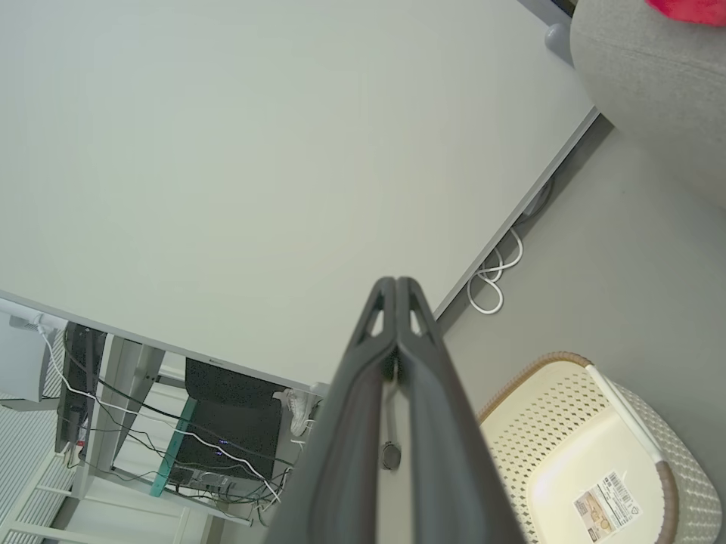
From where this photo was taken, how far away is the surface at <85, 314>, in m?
0.858 m
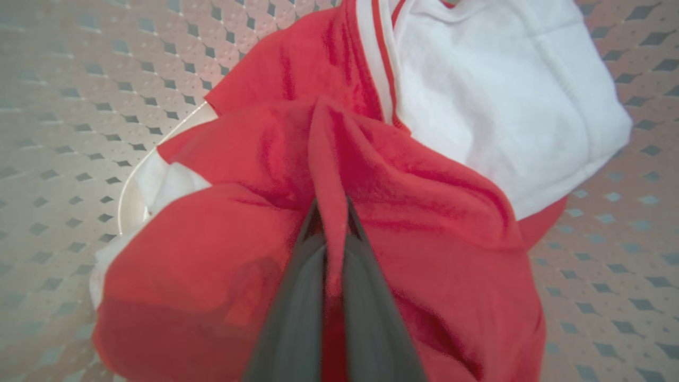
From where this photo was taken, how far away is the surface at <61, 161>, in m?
0.106 m
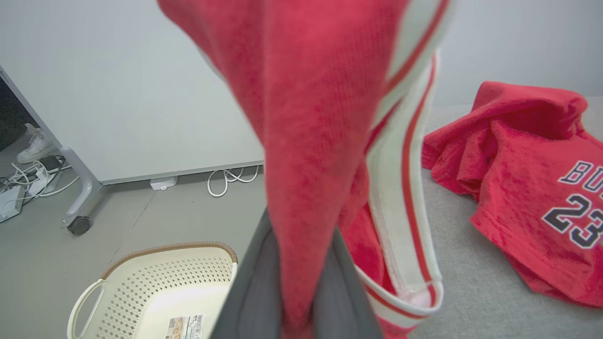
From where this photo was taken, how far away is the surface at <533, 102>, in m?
0.185 m
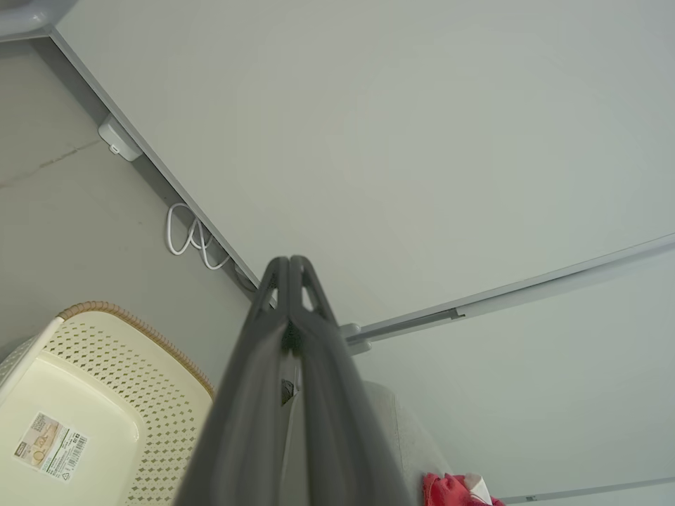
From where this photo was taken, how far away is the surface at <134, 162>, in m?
0.712 m
